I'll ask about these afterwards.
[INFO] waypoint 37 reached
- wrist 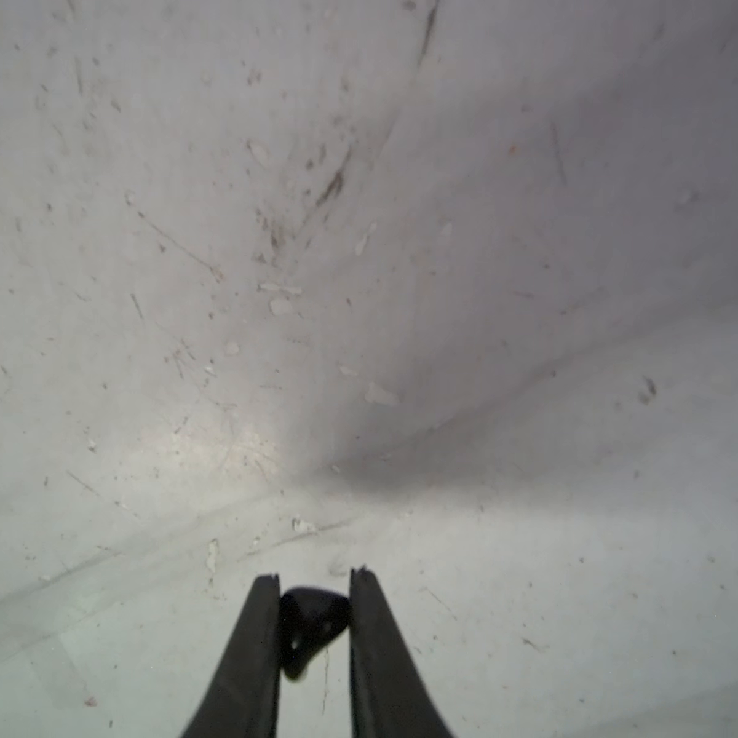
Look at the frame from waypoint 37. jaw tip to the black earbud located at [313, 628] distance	7 millimeters
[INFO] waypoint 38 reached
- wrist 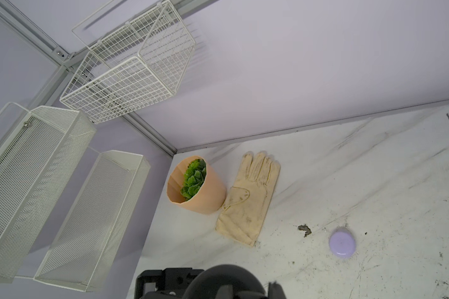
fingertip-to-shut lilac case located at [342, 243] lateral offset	192 millimeters right
